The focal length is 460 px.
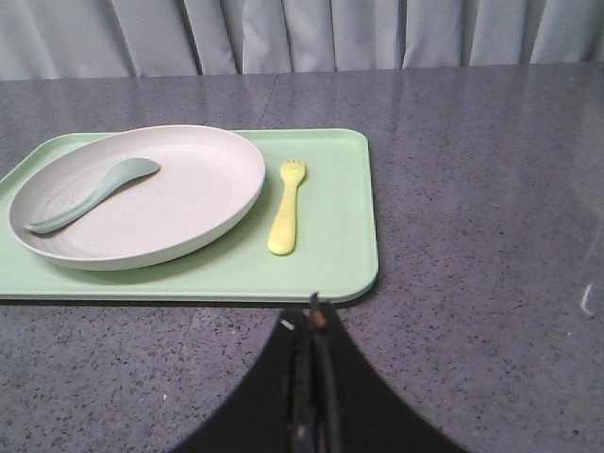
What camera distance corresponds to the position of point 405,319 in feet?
1.036

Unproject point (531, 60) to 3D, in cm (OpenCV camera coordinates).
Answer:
(35.0, -23.2, 70.4)

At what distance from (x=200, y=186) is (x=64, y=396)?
230 mm

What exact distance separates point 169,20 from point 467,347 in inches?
25.21

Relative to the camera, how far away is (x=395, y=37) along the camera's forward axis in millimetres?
709

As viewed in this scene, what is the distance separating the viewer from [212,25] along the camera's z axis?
2.347 feet

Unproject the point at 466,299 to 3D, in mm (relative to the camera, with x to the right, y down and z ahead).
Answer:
(117, 59, 327)

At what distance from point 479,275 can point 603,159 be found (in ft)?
0.759

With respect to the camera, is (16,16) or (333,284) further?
(16,16)

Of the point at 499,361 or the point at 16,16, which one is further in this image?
the point at 16,16

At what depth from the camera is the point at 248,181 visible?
1.454 feet

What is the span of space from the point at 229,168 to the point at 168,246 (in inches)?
6.10

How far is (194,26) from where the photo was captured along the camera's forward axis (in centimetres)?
71.8

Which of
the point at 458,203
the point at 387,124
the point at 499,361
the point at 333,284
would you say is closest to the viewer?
the point at 499,361

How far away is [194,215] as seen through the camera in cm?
42.3

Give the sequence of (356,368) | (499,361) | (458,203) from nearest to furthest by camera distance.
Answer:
(356,368)
(499,361)
(458,203)

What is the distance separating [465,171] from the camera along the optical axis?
46.4 centimetres

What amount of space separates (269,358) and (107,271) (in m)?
0.322

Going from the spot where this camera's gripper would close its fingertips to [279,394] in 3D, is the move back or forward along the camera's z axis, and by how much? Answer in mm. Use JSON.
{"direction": "back", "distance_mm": 41}

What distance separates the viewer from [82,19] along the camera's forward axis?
0.727m

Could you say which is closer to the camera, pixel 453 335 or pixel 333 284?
pixel 453 335

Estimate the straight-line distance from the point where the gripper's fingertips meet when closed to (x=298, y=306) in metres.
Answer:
0.218

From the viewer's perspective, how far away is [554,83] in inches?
24.87

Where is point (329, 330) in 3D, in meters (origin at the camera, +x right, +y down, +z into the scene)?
(0.006, 0.024, 0.098)

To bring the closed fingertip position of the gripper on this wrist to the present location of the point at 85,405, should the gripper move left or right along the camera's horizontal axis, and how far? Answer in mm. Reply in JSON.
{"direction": "left", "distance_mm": 130}

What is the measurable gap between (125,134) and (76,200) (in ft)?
0.319

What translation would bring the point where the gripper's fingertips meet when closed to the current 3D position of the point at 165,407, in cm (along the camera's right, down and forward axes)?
(-8.1, 8.0, 15.8)
